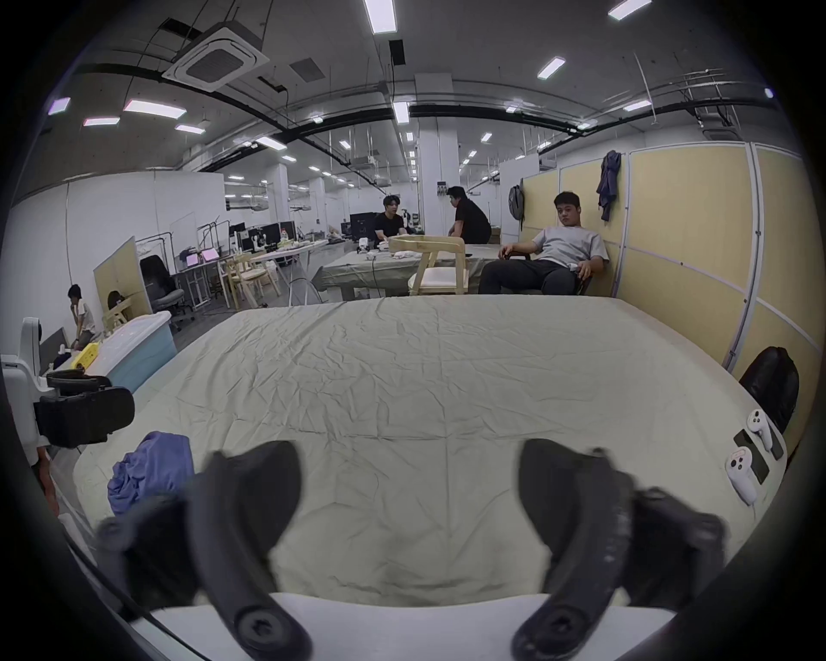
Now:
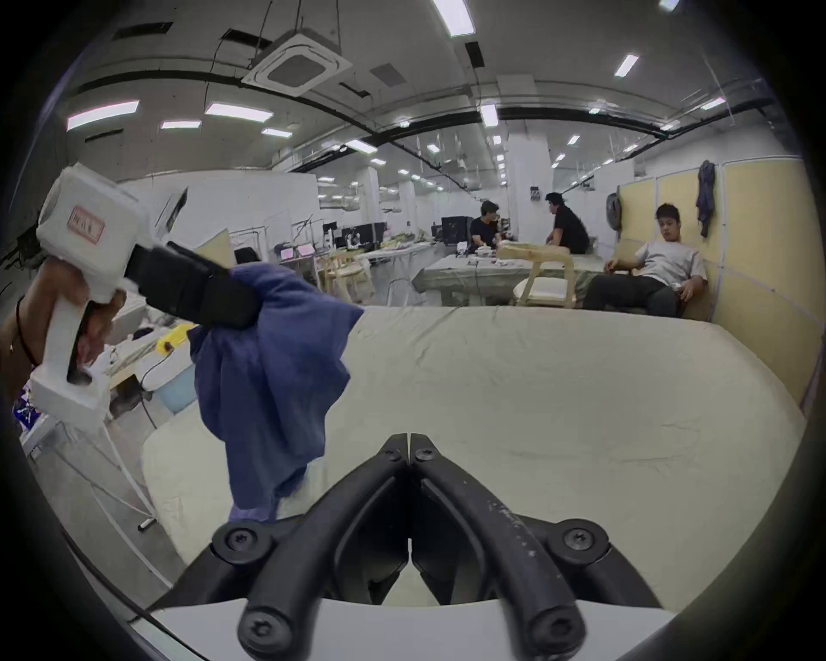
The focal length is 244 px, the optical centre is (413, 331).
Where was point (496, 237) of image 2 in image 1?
[400, 232]
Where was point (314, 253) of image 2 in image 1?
[219, 257]
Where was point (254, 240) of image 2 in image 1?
[161, 247]
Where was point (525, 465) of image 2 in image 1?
[386, 450]
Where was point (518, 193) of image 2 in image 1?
[425, 188]
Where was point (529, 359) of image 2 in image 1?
[403, 346]
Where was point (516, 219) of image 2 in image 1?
[423, 213]
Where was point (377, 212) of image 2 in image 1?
[286, 211]
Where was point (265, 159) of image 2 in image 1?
[176, 158]
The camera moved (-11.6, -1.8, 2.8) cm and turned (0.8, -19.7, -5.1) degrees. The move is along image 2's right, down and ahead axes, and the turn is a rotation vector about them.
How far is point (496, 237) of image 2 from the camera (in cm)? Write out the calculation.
Match in image 1: (400, 232)
Lens distortion: small
Corrected for the turn = (400, 232) rotated by (-0.8, 19.7, 5.1) degrees = (495, 234)
Parallax in y = 234 - 237 = -3 px, too small to triangulate
Estimated depth ≈ 296.1 cm
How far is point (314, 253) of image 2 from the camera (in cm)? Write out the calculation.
Match in image 1: (219, 257)
Lens distortion: too large to triangulate
Estimated depth ≈ 352.5 cm
